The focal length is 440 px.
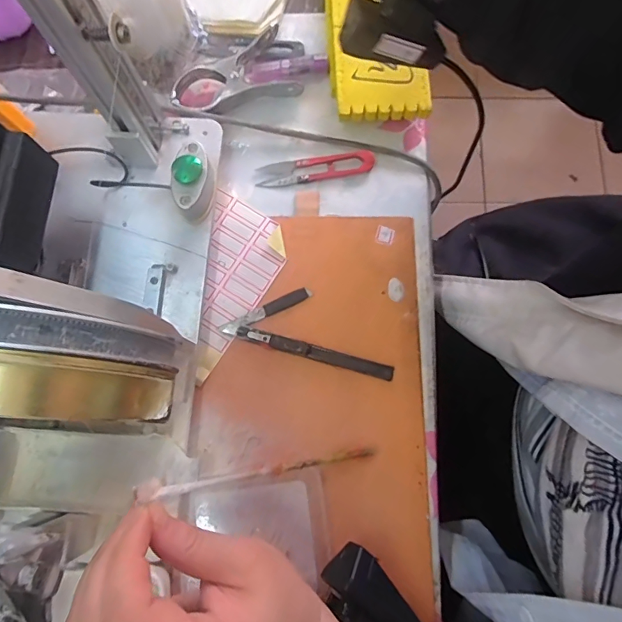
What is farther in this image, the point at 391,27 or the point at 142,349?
the point at 391,27

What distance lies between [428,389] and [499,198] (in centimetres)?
92.4

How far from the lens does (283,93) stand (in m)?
0.408

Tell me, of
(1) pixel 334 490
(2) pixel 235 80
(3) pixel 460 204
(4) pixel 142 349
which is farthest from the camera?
(3) pixel 460 204

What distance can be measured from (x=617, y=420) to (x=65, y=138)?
0.468 metres

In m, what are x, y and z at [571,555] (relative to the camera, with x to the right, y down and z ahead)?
(0.156, 0.146, 0.264)

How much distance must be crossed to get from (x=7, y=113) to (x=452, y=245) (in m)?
0.460

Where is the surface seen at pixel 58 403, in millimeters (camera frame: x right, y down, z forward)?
(-103, 38, 179)

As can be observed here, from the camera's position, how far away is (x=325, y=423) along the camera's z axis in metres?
0.338

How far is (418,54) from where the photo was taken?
0.303 metres

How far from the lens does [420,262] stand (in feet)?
1.227

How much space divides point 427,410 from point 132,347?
0.789ft

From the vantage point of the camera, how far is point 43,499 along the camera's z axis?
1.023 ft

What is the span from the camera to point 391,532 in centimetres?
32.6

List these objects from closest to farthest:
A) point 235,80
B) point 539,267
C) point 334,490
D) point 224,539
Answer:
point 224,539
point 334,490
point 235,80
point 539,267

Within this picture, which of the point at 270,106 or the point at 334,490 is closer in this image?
the point at 334,490

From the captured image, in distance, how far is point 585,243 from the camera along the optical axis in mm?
452

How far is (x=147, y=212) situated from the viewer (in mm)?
366

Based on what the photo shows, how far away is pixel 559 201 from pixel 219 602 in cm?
48.1

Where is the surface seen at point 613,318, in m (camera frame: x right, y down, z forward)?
(0.168, 0.004, 0.245)

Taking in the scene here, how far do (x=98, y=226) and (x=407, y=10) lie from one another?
277 millimetres

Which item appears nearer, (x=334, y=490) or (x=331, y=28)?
(x=334, y=490)

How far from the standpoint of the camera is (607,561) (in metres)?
0.240
